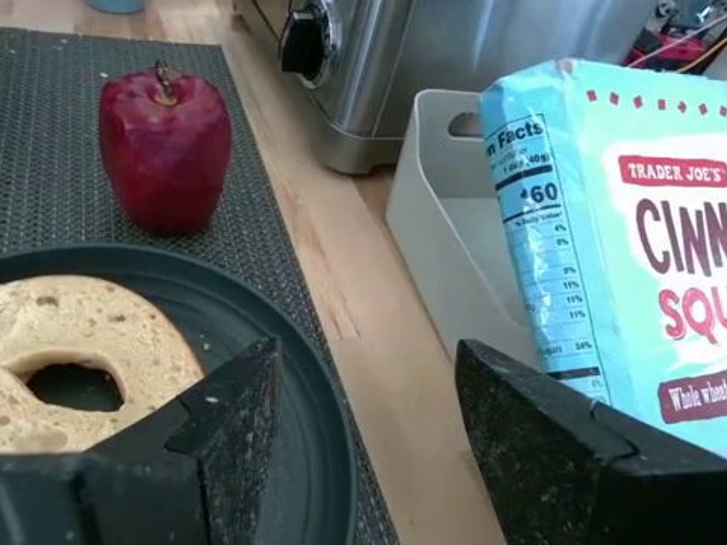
> 3 centimetres wide hole, the red apple pass or not
Options: No | Yes
No
> Please identify which of the red apple and the bagel is nearest the camera.
Options: the bagel | the red apple
the bagel
